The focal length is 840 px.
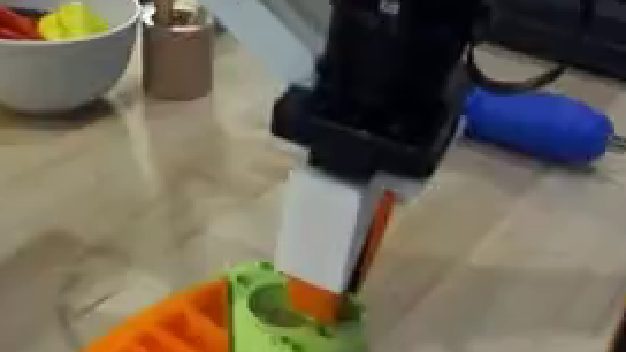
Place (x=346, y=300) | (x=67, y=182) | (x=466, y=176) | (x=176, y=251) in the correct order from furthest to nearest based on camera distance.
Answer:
(x=466, y=176) → (x=67, y=182) → (x=176, y=251) → (x=346, y=300)

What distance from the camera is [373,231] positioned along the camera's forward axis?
0.402 meters

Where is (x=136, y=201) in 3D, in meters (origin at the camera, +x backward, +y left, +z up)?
(-0.547, 0.116, -0.017)

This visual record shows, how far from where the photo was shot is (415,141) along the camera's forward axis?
0.327m

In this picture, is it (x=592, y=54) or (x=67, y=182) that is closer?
(x=67, y=182)

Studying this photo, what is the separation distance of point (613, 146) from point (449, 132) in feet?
1.235

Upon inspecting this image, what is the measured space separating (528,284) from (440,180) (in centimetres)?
12.4

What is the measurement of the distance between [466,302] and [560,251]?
0.300 feet

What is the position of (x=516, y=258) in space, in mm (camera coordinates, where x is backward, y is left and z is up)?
(-529, -125, -52)

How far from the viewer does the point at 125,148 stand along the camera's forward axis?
0.610 m

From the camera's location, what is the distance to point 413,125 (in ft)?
1.089

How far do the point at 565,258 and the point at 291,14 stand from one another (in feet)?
0.876

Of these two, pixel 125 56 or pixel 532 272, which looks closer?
pixel 532 272

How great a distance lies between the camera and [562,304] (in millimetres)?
492

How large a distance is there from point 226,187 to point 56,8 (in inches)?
9.67

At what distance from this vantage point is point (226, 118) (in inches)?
26.26

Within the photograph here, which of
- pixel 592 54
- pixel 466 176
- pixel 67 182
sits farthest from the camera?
pixel 592 54

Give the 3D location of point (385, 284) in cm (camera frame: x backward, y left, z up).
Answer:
(-49.3, -4.2, -6.4)

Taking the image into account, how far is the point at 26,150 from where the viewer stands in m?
0.593

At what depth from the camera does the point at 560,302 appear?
494 millimetres

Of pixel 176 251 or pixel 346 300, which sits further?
pixel 176 251

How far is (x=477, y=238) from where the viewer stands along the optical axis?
0.546m

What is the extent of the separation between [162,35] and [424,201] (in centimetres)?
24.4
